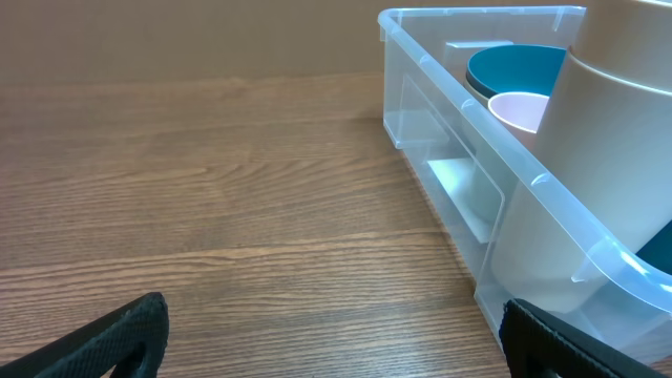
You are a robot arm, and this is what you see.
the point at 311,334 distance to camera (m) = 0.243
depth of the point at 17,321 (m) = 0.244
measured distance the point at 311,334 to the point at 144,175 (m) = 0.262
